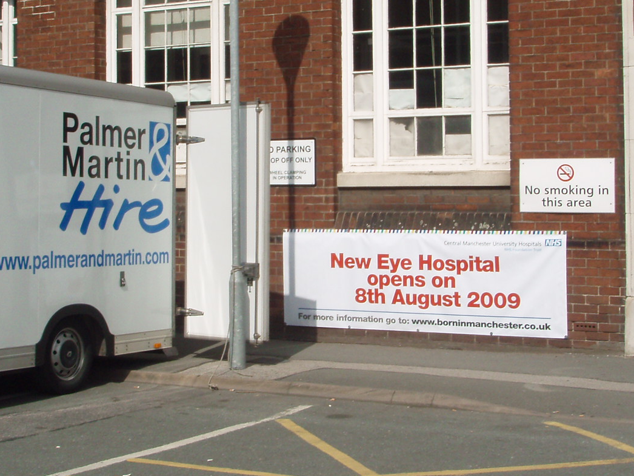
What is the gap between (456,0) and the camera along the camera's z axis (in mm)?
12391

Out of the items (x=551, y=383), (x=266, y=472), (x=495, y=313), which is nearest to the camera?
(x=266, y=472)

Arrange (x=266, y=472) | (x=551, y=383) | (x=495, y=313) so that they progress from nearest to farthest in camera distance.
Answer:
(x=266, y=472), (x=551, y=383), (x=495, y=313)

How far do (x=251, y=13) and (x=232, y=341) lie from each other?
433 cm

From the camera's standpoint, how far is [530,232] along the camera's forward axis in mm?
11726

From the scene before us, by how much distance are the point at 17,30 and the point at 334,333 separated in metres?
6.01

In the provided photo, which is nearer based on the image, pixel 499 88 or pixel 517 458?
pixel 517 458

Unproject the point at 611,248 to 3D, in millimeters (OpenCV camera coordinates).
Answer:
(2985, 95, 11444)

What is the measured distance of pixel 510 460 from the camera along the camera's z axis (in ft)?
24.2

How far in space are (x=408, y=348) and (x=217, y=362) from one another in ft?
7.48

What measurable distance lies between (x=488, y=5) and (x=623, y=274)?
327cm

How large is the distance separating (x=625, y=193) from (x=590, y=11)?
1.90 m

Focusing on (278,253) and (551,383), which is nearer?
(551,383)

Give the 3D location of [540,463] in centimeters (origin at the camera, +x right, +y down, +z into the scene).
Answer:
(143, 144, 730)

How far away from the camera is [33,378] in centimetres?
1041

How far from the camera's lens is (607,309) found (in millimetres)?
11497

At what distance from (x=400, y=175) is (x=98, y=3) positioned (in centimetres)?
469

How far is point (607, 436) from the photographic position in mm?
8202

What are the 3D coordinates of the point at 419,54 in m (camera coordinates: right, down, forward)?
(1.16, -2.09, 12.57)

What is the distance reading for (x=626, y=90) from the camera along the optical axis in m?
11.3

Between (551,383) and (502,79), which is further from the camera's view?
(502,79)

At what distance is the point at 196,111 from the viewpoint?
11.3 meters

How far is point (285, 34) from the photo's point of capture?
1282 centimetres
